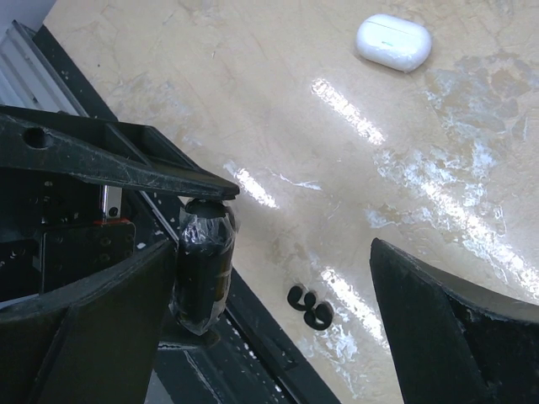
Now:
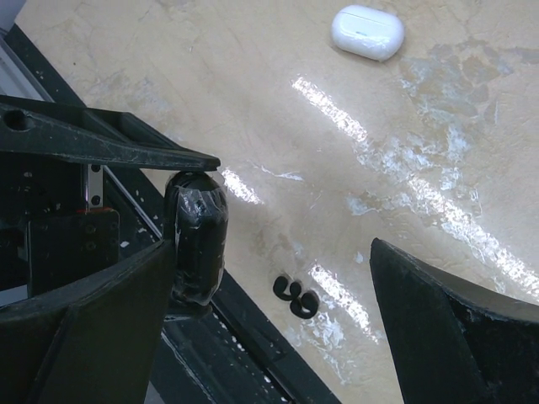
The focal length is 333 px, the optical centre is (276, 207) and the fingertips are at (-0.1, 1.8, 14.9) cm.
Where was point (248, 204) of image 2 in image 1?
[265, 212]
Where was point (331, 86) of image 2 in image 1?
[353, 95]
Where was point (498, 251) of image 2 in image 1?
[523, 272]
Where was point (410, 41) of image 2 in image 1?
[437, 52]
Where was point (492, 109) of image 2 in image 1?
[521, 125]
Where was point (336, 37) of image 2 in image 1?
[361, 46]
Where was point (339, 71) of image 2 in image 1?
[363, 80]
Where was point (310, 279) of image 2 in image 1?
[325, 290]
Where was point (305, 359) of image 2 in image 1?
[317, 371]
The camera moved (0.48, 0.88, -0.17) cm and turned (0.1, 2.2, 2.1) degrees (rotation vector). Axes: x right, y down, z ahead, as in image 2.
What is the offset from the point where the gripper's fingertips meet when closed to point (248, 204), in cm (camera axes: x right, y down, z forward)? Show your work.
Same point in image 1: (265, 212)
Lens distortion: small
Without the rotation = (265, 212) rotated by (-0.1, -2.2, -2.1) degrees = (252, 213)
Parallax in y = 213 - 204 = 9 px, too small to triangulate
Estimated depth ≈ 34.4 cm
Right of the camera = (x - centre x) × depth / focal length = (248 - 276) × 34.4 / 333 = -2.9 cm
Down from the camera = (y - centre y) × depth / focal length = (204 - 207) × 34.4 / 333 = -0.3 cm
Offset = (right, down, depth) - fingertips = (-2.9, -0.3, 34.4) - (-0.1, 1.8, 14.9) = (-2.8, -2.1, 19.5) cm
If I closed now, would that point be between the fingertips? no
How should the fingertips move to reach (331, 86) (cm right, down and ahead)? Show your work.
Same point in image 1: (353, 95)
Lens distortion: small
Without the rotation = (353, 95) rotated by (-0.1, -2.2, -2.1) degrees = (336, 94)
Parallax in y = 94 - 86 = 8 px, too small to triangulate
Estimated depth ≈ 32.3 cm
Right of the camera = (x - centre x) × depth / focal length = (331 - 276) × 32.3 / 333 = 5.3 cm
Down from the camera = (y - centre y) × depth / focal length = (86 - 207) × 32.3 / 333 = -11.7 cm
Offset = (right, down, depth) - fingertips = (5.3, -11.7, 32.3) - (-0.1, 1.8, 14.9) = (5.4, -13.5, 17.4) cm
If I closed now, would that point be between the fingertips? no
